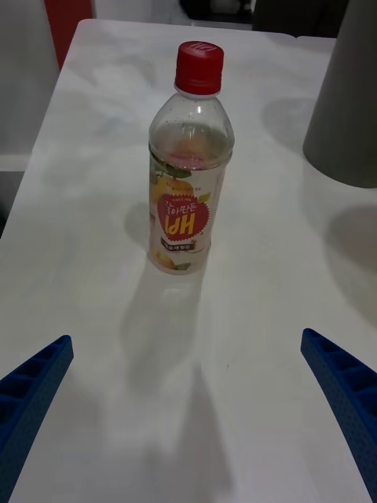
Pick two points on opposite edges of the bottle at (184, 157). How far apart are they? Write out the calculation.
Real size: about 6.2 cm
Endpoints: (150, 157), (230, 158)
Size in the image = sqrt((230 - 150)^2 + (158 - 157)^2) = 80 px
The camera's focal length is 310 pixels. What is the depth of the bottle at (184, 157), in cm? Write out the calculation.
Distance from the camera = focal length * real size / size in the image = 310 * 6.2 / 80 = 24.0 cm
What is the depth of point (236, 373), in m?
0.278
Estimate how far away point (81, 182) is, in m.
0.410
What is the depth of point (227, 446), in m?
0.243
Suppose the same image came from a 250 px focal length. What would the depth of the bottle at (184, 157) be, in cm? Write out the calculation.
Distance from the camera = focal length * real size / size in the image = 250 * 6.2 / 80 = 19.4 cm
